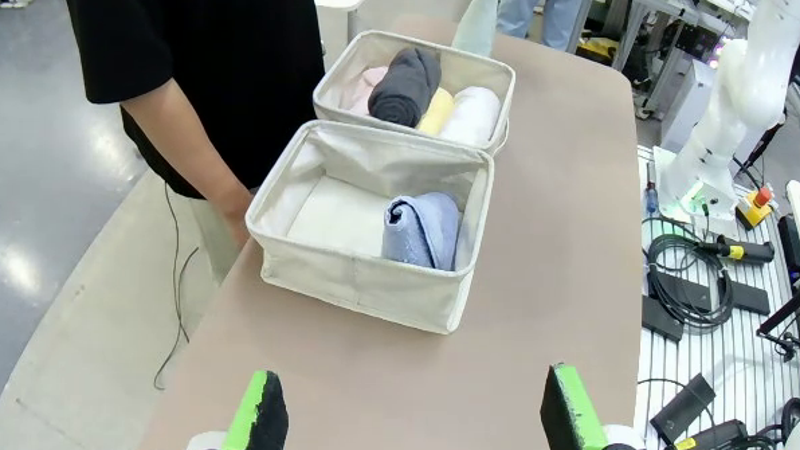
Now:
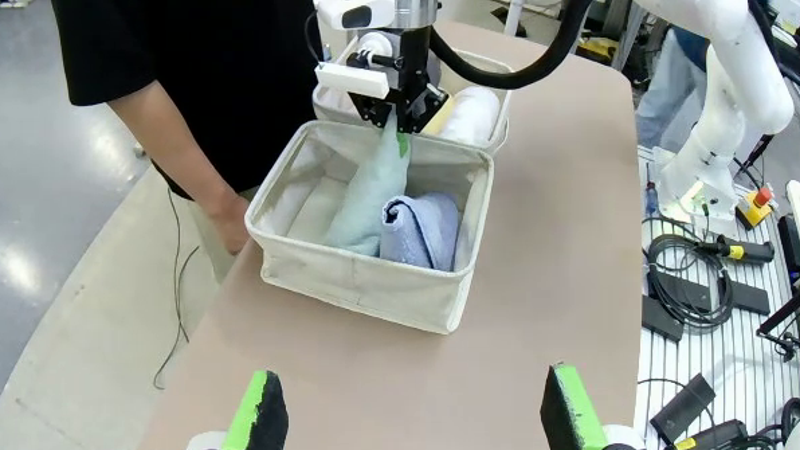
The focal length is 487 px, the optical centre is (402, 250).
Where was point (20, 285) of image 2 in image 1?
[21, 285]
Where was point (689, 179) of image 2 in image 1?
[689, 179]
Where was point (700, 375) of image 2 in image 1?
[699, 375]
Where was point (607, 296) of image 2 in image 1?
[607, 296]
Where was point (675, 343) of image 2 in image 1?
[675, 343]
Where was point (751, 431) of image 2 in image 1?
[751, 431]
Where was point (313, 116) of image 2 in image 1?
[313, 115]
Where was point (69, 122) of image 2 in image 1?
[69, 123]
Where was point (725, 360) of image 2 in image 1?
[725, 360]
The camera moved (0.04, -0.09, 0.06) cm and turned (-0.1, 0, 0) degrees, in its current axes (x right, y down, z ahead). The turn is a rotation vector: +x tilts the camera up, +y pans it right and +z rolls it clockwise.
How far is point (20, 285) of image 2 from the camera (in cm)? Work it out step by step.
Same point in image 1: (21, 285)
Lens distortion: too large to triangulate
Depth by eye ≈ 153.9 cm
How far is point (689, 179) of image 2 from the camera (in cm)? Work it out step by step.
Same point in image 1: (689, 179)
Lens distortion: too large to triangulate
Depth by eye ≈ 95.0 cm
